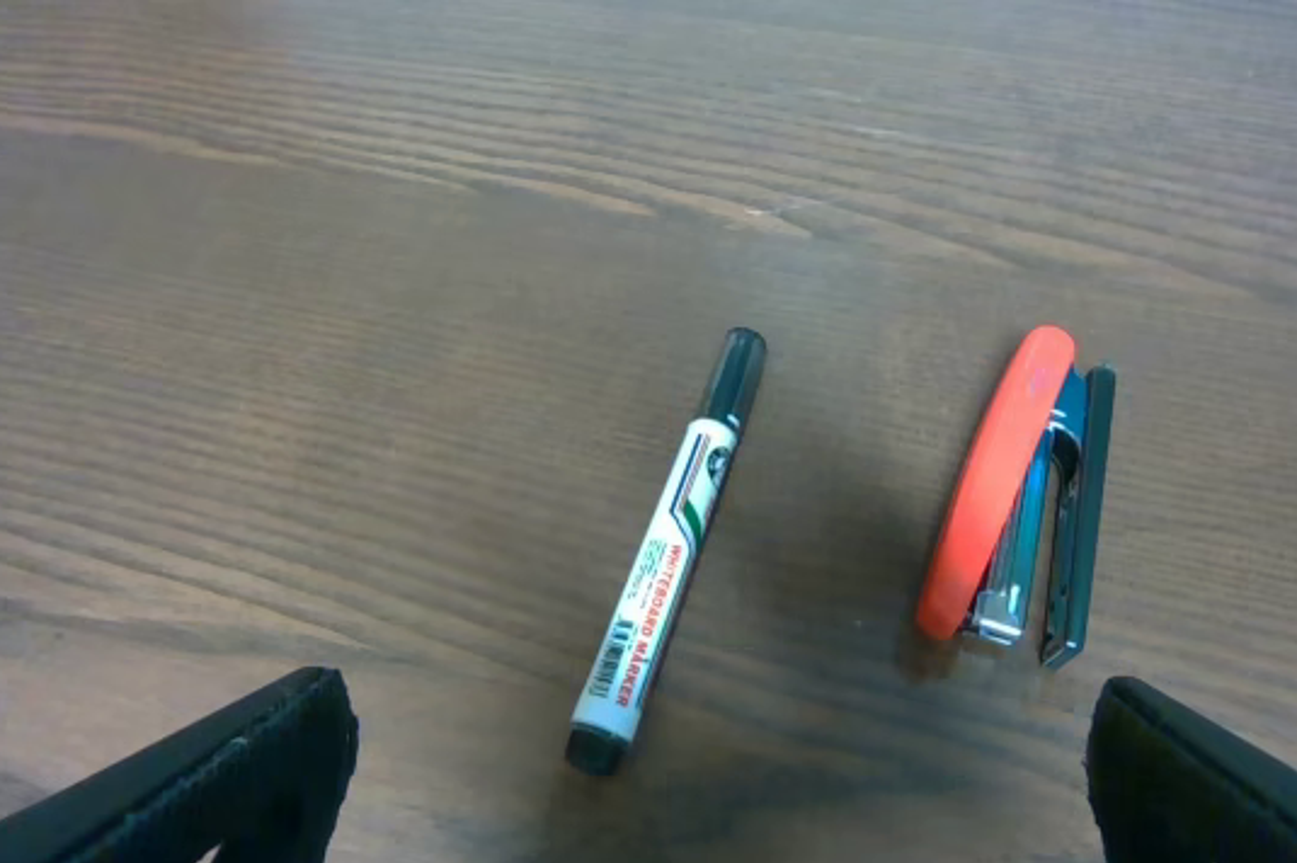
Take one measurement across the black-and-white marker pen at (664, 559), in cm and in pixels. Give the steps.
Physical span ~ 13.9 cm
Endpoints: (586, 772), (749, 331)
Apparent span = sqrt((749 - 586)**2 + (772 - 331)**2) = 470 px
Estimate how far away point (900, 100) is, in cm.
34.0
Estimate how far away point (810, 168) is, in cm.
31.6
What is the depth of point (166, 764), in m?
0.069
